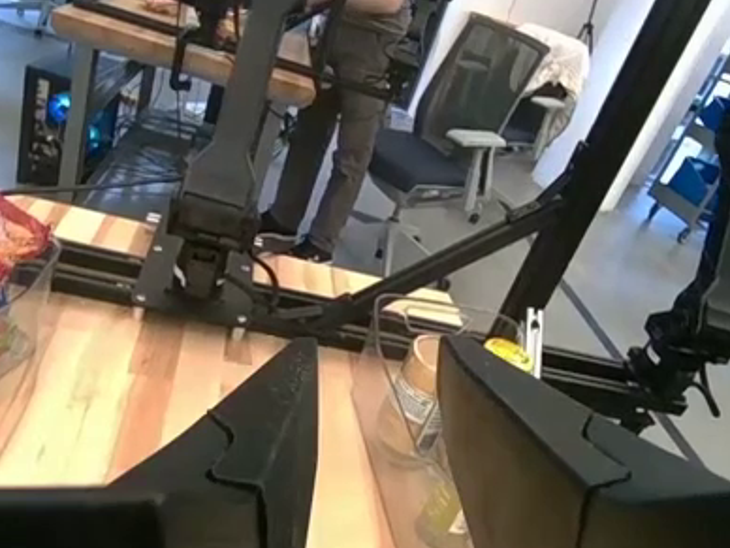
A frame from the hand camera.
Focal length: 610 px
[INFO] pixel 373,145 z distance from camera: 249 cm
[INFO] depth at pixel 412,234: 287 cm
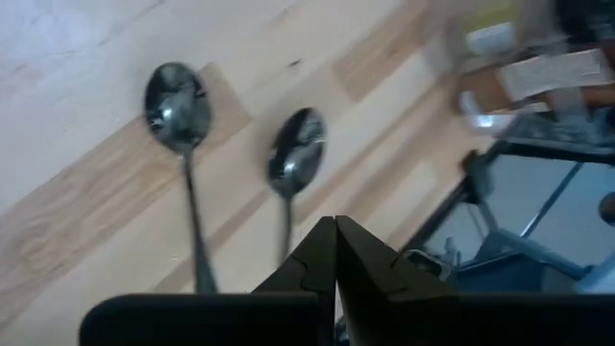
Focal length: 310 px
[INFO] pixel 174,108 z distance from camera: 18 cm
[INFO] depth at pixel 451,205: 33 cm
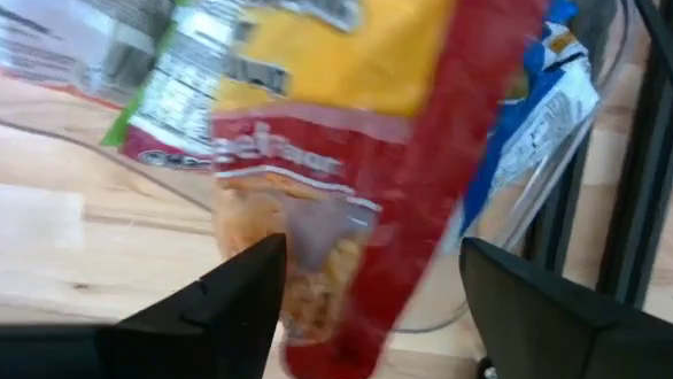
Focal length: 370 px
[INFO] pixel 431,330 z distance from camera: 27 cm
[INFO] depth at pixel 262,288: 8 cm
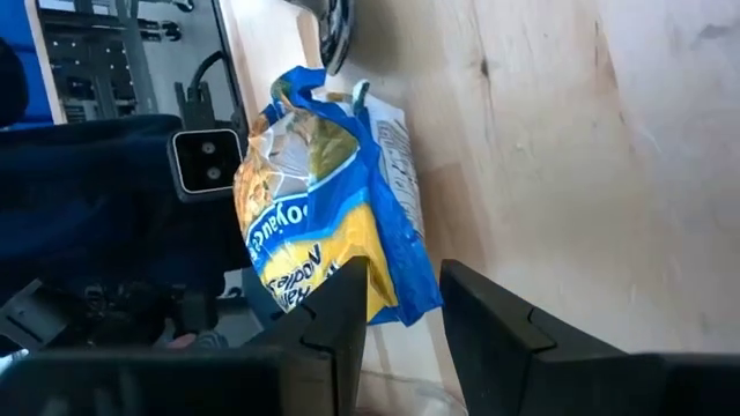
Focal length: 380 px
[INFO] pixel 618,267 z distance from camera: 10 cm
[INFO] depth at pixel 364,238: 11 cm
